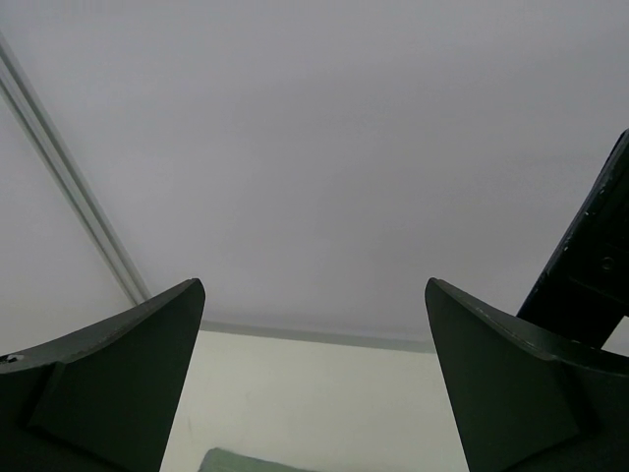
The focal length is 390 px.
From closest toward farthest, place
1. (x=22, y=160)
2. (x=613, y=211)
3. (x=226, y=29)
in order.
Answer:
(x=613, y=211)
(x=226, y=29)
(x=22, y=160)

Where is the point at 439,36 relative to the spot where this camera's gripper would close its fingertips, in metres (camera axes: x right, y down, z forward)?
(0.121, -0.216, 0.220)

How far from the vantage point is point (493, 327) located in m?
0.093

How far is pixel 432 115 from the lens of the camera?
0.412 m

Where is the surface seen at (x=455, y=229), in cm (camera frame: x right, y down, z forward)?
(17.5, -1.6, 48.3)

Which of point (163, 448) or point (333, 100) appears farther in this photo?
point (333, 100)

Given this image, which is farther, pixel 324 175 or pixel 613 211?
pixel 324 175

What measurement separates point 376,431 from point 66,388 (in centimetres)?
49.2

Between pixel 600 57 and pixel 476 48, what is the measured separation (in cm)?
10.6

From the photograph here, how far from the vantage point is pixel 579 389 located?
0.206 ft

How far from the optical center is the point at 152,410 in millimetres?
105

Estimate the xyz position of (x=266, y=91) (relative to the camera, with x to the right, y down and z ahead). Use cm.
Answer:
(-5.8, -17.6, 45.1)

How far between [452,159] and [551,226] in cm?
14.2

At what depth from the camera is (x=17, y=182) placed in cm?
54.8

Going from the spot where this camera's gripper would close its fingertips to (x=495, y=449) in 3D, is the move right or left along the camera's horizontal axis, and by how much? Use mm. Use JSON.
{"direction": "right", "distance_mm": 45}

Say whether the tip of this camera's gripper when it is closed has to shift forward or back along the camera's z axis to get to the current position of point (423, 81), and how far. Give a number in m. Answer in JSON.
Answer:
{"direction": "forward", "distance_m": 0.246}

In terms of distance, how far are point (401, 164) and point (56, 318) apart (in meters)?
0.573

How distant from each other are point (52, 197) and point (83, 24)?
10.55 inches

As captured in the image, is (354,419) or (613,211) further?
(354,419)

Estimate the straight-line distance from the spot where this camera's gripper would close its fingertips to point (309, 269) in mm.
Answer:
447

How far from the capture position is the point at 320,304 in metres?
0.633

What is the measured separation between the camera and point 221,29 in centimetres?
42.4

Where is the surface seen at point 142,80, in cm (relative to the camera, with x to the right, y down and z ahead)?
(-22.3, -20.7, 48.8)

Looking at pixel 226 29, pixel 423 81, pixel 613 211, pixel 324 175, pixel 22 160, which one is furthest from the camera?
pixel 22 160

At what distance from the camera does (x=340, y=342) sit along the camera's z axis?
63.5cm

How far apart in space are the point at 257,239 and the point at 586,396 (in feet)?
1.791

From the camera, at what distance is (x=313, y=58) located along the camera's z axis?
41.4 centimetres
